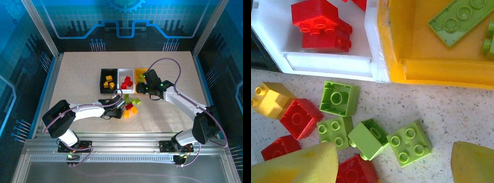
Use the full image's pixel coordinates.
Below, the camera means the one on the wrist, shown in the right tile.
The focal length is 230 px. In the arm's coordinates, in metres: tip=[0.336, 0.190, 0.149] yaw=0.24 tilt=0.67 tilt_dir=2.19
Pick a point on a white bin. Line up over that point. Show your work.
White bin: at (328, 62)
Going straight down, the gripper lands at: (433, 125)
Gap right in the picture ≈ -0.091 m
Gap up in the picture ≈ 0.061 m
Picture right, in the arm's axes = (cos(yaw), sin(yaw)) = (cos(0.24), sin(0.24)) = (0.971, 0.238)
Picture up, in the arm's axes = (-sin(yaw), cos(yaw)) = (-0.238, 0.971)
Move = gap right × picture right + gap up × picture up = -0.091 × (0.971, 0.238) + 0.061 × (-0.238, 0.971) = (-0.103, 0.038) m
Goal = tip + move = (0.336, 0.190) + (-0.103, 0.038) = (0.233, 0.228) m
Length of the move = √((-0.103)² + 0.038²) = 0.110 m
Lined up before moving (within 0.02 m)? 0.110 ≥ 0.02, so no
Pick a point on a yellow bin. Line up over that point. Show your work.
Yellow bin: at (459, 72)
Going straight down, the gripper lands at: (433, 125)
Gap right in the picture ≈ 0.027 m
Gap up in the picture ≈ 0.045 m
Picture right, in the arm's axes = (cos(yaw), sin(yaw)) = (cos(0.24), sin(0.24)) = (0.971, 0.238)
Picture up, in the arm's axes = (-sin(yaw), cos(yaw)) = (-0.238, 0.971)
Move = gap right × picture right + gap up × picture up = 0.027 × (0.971, 0.238) + 0.045 × (-0.238, 0.971) = (0.016, 0.050) m
Goal = tip + move = (0.336, 0.190) + (0.016, 0.050) = (0.352, 0.240) m
Length of the move = √(0.016² + 0.050²) = 0.052 m
Lined up before moving (within 0.02 m)? 0.052 ≥ 0.02, so no
